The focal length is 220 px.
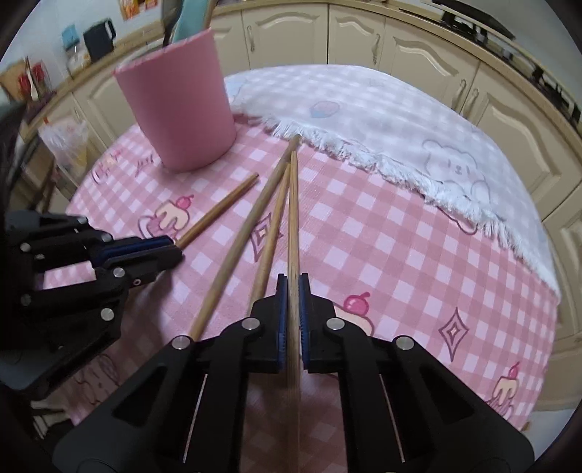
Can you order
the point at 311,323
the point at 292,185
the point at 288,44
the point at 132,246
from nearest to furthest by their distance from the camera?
1. the point at 311,323
2. the point at 132,246
3. the point at 292,185
4. the point at 288,44

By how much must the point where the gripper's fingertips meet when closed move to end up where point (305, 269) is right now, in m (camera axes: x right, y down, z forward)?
(0.006, -0.009, 0.002)

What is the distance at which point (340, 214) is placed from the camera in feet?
0.49

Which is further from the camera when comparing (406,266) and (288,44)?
(288,44)

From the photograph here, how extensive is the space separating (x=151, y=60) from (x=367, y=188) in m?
0.17

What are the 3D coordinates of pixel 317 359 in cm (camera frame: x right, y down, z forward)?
(0.8, 4.5, 6.4)

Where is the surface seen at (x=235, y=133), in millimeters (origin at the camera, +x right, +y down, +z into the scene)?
(-54, -84, 192)

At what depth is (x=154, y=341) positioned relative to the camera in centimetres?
11.0

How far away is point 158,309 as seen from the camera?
120mm

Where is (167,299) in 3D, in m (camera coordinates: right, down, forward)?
(-0.082, 0.049, 0.124)

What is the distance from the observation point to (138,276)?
0.332 ft

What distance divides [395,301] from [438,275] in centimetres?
3.6

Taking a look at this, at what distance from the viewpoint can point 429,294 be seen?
11.7cm

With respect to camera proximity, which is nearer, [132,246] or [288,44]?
[132,246]

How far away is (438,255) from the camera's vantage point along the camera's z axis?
0.13 m

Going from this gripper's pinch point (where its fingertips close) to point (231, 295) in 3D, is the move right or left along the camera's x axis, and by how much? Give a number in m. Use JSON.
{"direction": "left", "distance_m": 0.037}

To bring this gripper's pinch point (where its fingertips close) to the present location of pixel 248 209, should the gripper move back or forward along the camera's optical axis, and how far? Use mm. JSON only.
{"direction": "forward", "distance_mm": 25}

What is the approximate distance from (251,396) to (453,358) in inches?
4.83

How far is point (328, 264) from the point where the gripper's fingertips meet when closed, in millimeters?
24

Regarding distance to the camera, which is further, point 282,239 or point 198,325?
point 282,239

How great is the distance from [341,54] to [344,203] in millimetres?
1080

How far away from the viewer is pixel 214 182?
6.63 inches

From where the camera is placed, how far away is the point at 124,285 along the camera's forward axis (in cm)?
9.0

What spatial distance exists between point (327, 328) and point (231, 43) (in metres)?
1.10

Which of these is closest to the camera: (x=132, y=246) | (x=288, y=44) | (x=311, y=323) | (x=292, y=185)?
(x=311, y=323)

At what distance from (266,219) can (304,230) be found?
0.088 ft

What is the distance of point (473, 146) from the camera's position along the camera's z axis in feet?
0.58
